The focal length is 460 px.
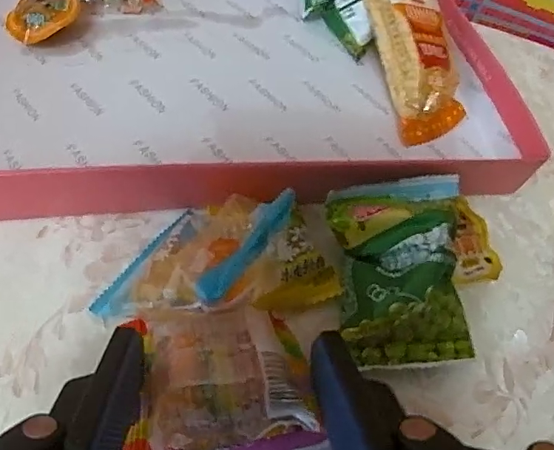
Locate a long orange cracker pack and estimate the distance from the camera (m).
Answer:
(410, 45), 0.195 m

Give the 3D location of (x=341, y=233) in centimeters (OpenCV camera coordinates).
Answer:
(2.1, 0.3, 14.7)

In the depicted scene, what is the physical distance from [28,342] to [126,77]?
4.73 inches

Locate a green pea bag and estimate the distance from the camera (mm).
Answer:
(403, 311), 130 mm

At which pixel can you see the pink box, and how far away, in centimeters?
(205, 186), 14.3 centimeters

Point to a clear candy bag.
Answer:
[220,378]

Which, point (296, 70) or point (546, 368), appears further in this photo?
point (296, 70)

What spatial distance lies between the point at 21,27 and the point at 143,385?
0.557 feet

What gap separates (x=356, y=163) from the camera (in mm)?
146

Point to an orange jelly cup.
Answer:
(42,15)

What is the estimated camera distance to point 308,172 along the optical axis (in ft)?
0.481

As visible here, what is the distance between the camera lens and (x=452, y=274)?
0.471 ft

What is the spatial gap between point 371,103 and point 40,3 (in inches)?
6.60

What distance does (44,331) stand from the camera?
12.6 cm

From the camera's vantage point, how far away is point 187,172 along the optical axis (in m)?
0.135

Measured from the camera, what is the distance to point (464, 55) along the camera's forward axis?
23.3 cm

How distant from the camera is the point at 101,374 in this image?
0.094m

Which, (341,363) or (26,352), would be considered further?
(26,352)

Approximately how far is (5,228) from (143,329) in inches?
2.65

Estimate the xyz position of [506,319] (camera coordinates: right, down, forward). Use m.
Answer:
(0.098, 0.039, 0.171)

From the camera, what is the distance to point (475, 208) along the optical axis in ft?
0.644

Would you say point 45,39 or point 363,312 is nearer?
point 363,312
